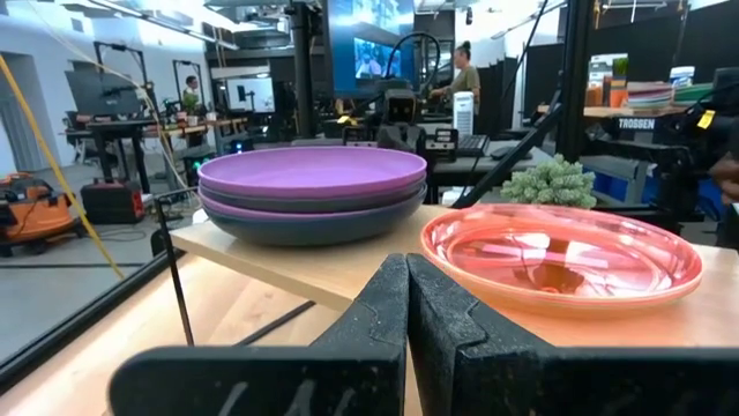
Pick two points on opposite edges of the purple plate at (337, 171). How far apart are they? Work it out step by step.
Physical size: about 18.7 cm
Edge pixels: (199, 172), (424, 172)
Apparent size = 424 - 199 = 225 px
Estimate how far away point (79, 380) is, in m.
0.368
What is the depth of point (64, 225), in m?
3.303
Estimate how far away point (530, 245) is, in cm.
27.1
